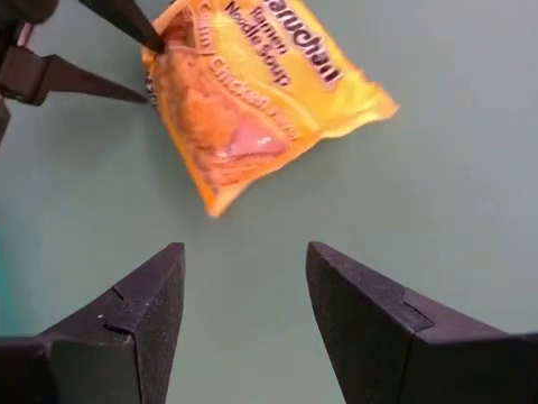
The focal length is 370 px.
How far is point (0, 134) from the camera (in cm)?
19.3
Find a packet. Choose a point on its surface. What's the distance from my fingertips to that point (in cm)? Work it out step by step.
Where the fingertips would meet: at (257, 267), depth ≈ 10.9 cm
Packet: at (254, 101), depth ≈ 21.8 cm
Forward = object depth − fingertip depth = 21.8 − 10.9 = 10.9 cm
Right of the fingertips ≈ 0.9 cm
Down from the fingertips ≈ -7.9 cm
Distance = √(forward² + right² + down²) = √(10.9² + 0.9² + (-7.9)²) = 13.5 cm
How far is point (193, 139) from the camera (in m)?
0.227
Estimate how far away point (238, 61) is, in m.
0.224
